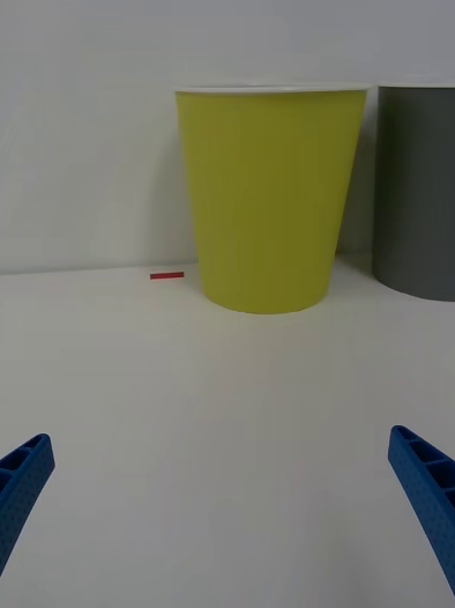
Question: How far does the spot at (132, 57) lie from the point of view of this shot? (Unit: m)
Answer: About 0.53m.

Question: If you measured from the camera, would the spot at (307, 53) or the light green bin near (267, 198) be closer?
Answer: It's the light green bin near (267, 198).

Question: Give the depth of the spot at (66, 323) relative to the camera. (Unit: m)
Answer: I'd estimate 0.50m.

Question: What depth does the camera see the spot at (114, 401) at? (Unit: m)
Answer: I'd estimate 0.38m.

Question: Compared with the spot at (293, 10), is the spot at (387, 338) farther from the camera?
Answer: No

Question: Give the depth of the spot at (86, 282) relative to the camera. (Unit: m)
Answer: The depth is 0.59m.

Question: How far is the spot at (66, 323) away from the light green bin near (267, 198)? (Unit: m)
Answer: Around 0.25m, point to point.

